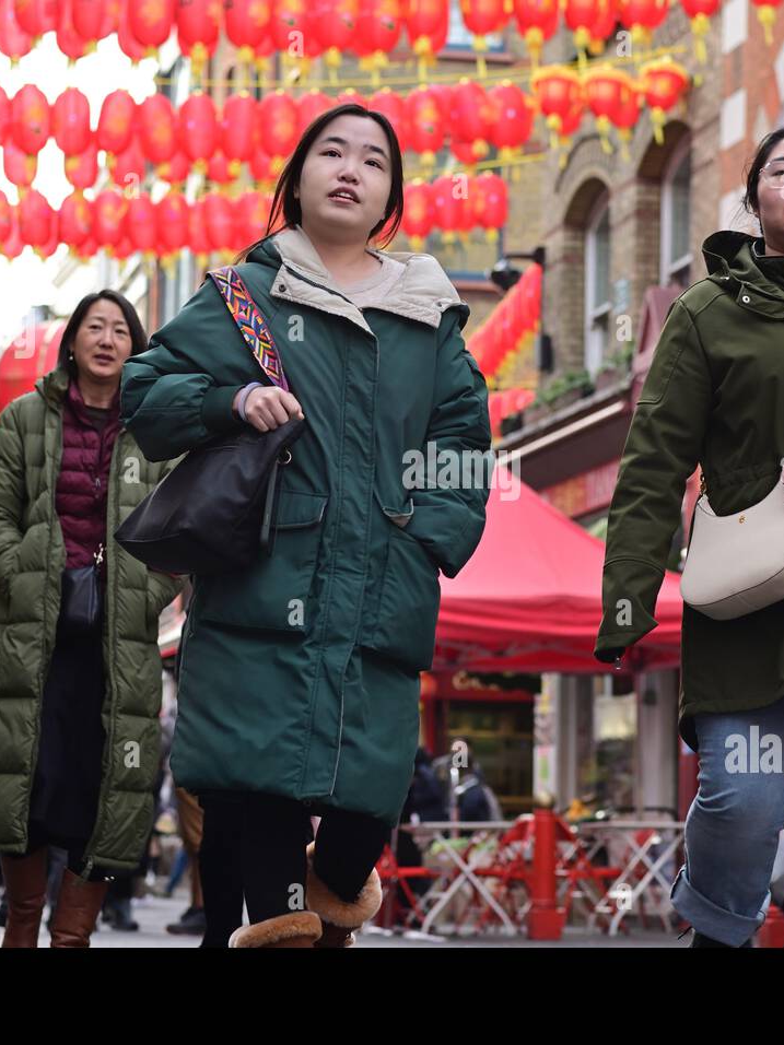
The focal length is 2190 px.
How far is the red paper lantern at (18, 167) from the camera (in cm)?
1498.4
